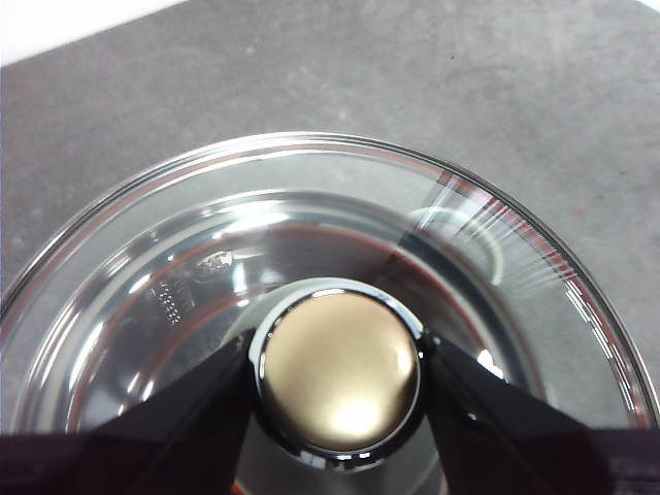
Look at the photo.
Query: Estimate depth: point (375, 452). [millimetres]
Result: 102
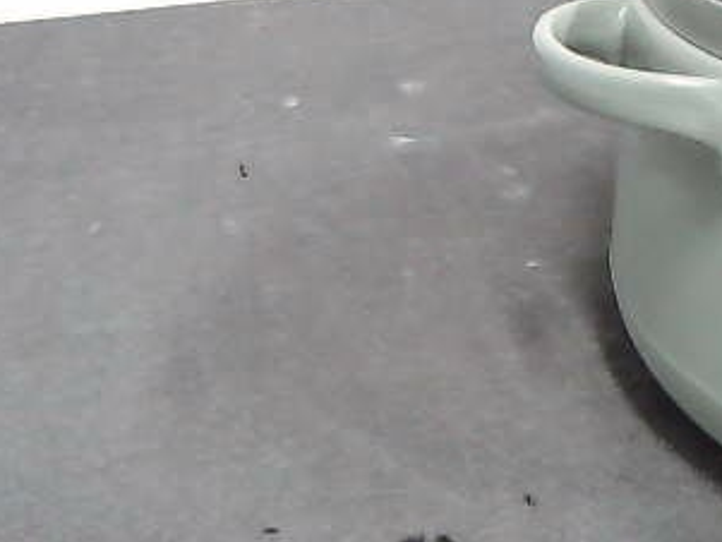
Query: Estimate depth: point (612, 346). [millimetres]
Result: 367
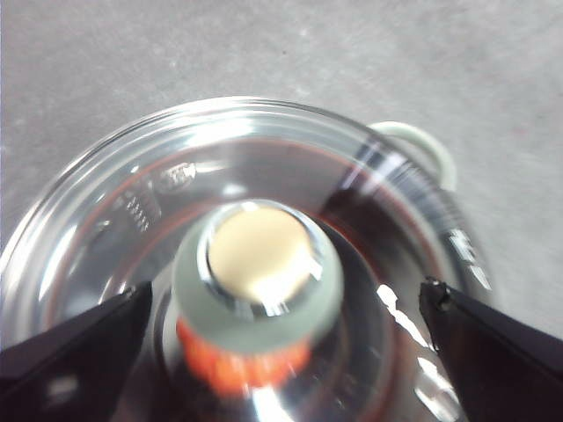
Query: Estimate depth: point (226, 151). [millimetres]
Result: 258
